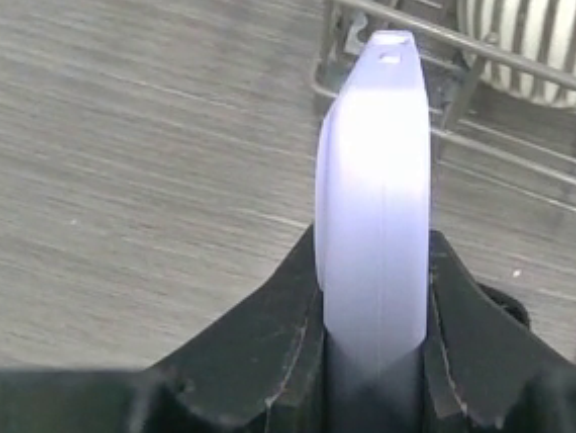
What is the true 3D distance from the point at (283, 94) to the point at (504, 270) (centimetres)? 14.6 cm
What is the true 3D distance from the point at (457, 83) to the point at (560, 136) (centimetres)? 7.9 cm
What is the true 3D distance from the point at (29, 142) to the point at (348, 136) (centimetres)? 34.2 cm
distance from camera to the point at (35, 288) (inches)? 15.3 in
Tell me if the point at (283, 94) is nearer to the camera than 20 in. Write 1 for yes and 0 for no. 1
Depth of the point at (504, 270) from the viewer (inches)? 15.4 in
